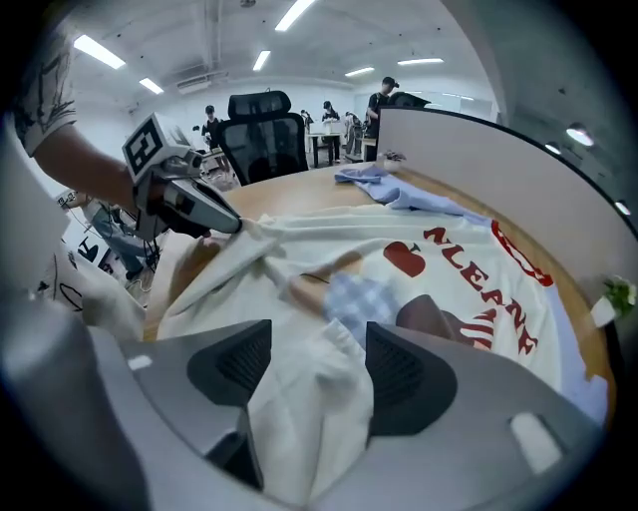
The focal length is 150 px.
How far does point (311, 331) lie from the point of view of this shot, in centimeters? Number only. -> 11.8
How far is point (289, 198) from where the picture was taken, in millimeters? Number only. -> 323
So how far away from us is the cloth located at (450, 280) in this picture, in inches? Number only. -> 5.7
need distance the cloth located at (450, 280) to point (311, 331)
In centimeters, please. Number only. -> 16.6
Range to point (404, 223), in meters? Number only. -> 0.218
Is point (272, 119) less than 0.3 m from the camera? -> No.
